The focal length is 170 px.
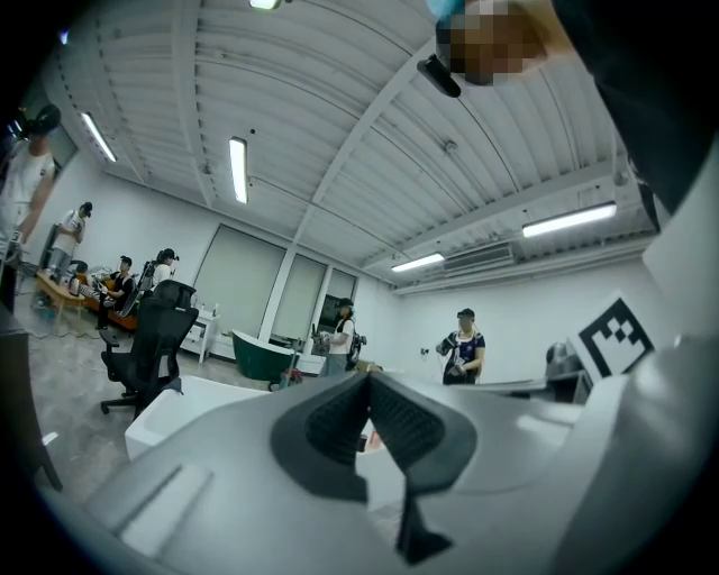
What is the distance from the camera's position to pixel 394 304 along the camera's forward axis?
15.337 feet

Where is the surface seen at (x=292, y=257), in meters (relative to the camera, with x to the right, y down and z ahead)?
(-1.485, -0.632, 3.408)

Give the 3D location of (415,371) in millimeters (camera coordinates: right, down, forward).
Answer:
(1206, 1935, 3581)

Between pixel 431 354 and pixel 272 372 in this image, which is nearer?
pixel 272 372

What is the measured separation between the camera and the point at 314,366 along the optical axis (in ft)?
10.875

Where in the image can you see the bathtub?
(191, 399)

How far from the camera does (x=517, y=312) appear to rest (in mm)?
2263

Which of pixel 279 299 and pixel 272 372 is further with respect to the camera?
pixel 279 299

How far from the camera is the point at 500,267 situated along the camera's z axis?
2371mm

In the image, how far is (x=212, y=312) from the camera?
2332 millimetres

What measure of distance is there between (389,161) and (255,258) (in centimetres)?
301.5

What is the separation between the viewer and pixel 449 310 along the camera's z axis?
3416 millimetres

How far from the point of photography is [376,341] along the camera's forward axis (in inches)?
164.50

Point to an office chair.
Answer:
(151, 337)

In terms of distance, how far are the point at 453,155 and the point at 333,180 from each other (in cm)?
140.5

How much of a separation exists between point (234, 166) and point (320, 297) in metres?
2.795

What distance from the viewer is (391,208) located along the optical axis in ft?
7.289

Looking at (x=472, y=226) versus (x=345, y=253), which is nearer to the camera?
(x=472, y=226)

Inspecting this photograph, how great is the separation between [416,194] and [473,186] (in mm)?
684
